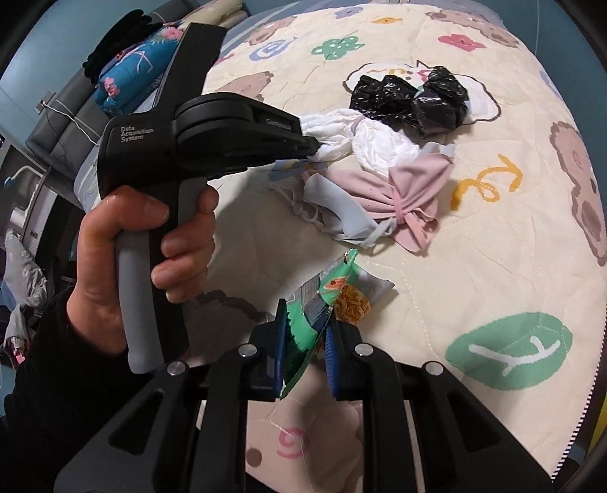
Query: From the camera, how far is the torn green foil snack wrapper at (326, 295)?
Result: 9.7 cm.
Query: Is the crumpled black plastic bag at (409, 98) nearer to the camera than point (241, 351), or the other way round?
Result: Point (241, 351).
Query: What's the depth of the cream cartoon-print quilt at (474, 265) in this frame?
Result: 12.5 cm.
Query: From where this photo was taken, how far away is point (468, 206)?
Result: 14.0 cm.
